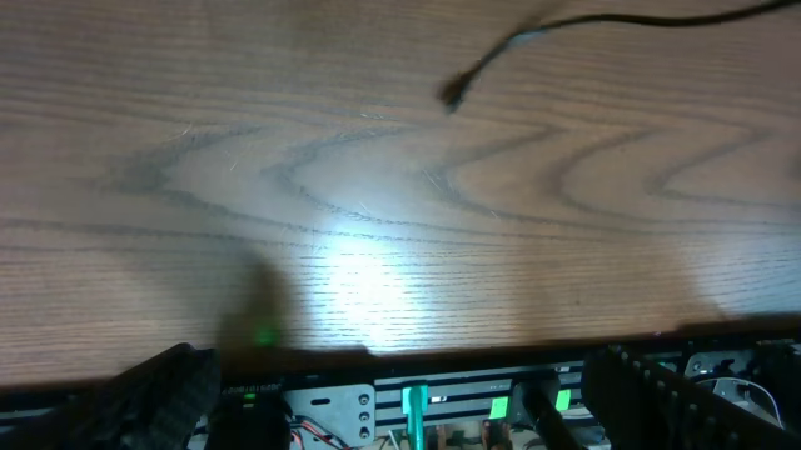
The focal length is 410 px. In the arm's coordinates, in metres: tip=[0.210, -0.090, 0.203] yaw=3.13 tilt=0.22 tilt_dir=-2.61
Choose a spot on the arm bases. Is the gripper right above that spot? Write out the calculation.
Arm bases: pixel (413, 388)
Where the gripper would land: (347, 173)
Gap right in the picture ≈ 0.048 m
Gap up in the picture ≈ -0.183 m
Picture right, in the arm's axes = (cos(yaw), sin(yaw)) = (cos(3.13), sin(3.13)) = (-1.000, 0.012)
Picture up, in the arm's axes = (-sin(yaw), cos(yaw)) = (-0.012, -1.000)
Move = gap right × picture right + gap up × picture up = 0.048 × (-1.000, 0.012) + (-0.183) × (-0.012, -1.000) = (-0.046, 0.184) m
Goal = tip + move = (0.210, -0.090) + (-0.046, 0.184) = (0.164, 0.094) m
Length of the move = √((-0.046)² + 0.184²) = 0.190 m
Lined up (within 0.02 m)? 0.190 ≥ 0.02, so no
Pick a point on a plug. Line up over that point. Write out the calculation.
Plug: pixel (453, 93)
Where the gripper would land: (347, 173)
Gap right in the picture ≈ 0.076 m
Gap up in the picture ≈ 0.056 m
Picture right, in the arm's axes = (cos(yaw), sin(yaw)) = (cos(3.13), sin(3.13)) = (-1.000, 0.012)
Picture up, in the arm's axes = (-sin(yaw), cos(yaw)) = (-0.012, -1.000)
Move = gap right × picture right + gap up × picture up = 0.076 × (-1.000, 0.012) + 0.056 × (-0.012, -1.000) = (-0.077, -0.055) m
Goal = tip + move = (0.210, -0.090) + (-0.077, -0.055) = (0.133, -0.145) m
Length of the move = √((-0.077)² + (-0.055)²) = 0.095 m
Lined up to begin with (within 0.02 m)? 0.095 ≥ 0.02, so no
